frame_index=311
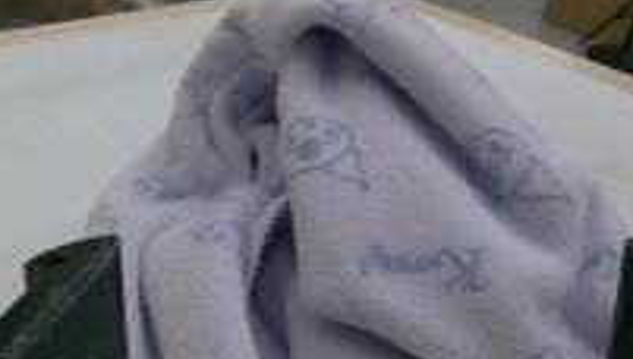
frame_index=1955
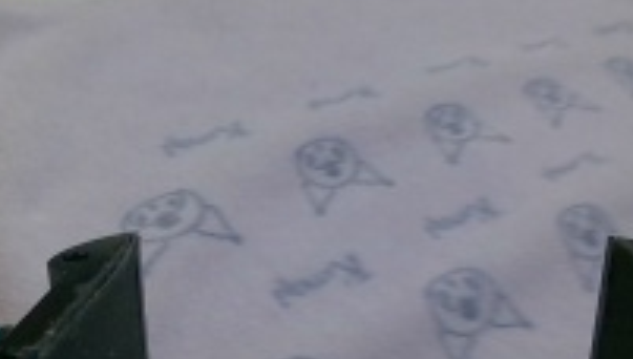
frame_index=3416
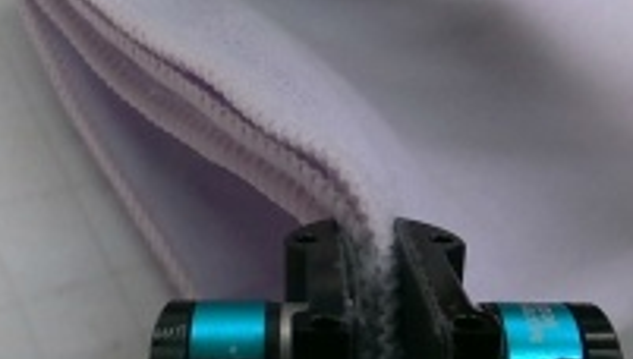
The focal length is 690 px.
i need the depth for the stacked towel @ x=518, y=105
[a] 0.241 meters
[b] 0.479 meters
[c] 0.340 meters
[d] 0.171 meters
a
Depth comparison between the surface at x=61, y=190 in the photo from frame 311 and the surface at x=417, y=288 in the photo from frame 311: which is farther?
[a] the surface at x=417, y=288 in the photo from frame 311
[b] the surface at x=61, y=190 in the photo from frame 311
b
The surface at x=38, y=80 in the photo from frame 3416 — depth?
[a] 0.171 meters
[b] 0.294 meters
a
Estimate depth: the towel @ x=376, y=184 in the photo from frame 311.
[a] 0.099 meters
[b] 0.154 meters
b
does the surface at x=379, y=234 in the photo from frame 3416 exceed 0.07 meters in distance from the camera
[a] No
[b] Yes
b
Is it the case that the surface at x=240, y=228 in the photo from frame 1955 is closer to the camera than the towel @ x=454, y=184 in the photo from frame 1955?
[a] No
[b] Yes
b
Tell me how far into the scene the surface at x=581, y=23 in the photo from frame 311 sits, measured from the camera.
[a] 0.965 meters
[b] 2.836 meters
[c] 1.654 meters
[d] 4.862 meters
b
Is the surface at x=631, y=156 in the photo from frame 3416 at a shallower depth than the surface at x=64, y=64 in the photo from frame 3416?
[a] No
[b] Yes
a
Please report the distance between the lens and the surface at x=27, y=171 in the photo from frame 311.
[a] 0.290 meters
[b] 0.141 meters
a
